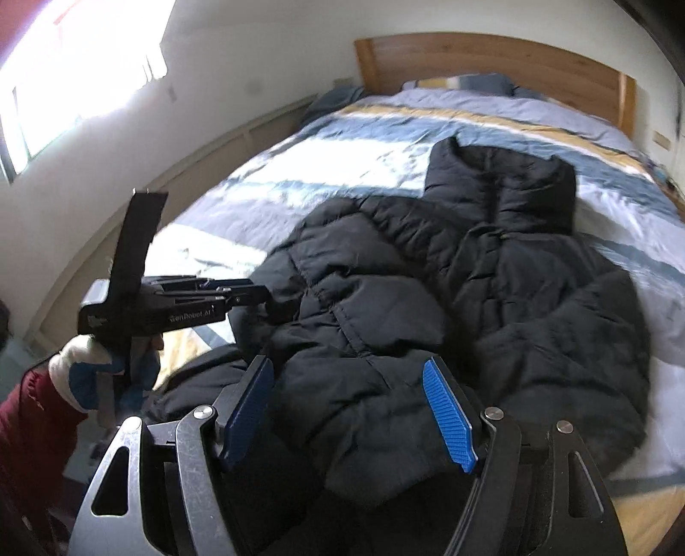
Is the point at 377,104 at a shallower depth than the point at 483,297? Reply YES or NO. NO
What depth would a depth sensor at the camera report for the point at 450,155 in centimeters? 41.5 centimetres
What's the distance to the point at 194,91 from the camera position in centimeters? 87.4 centimetres
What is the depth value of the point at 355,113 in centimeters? 111.6 centimetres
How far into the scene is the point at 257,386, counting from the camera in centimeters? 9.5 centimetres
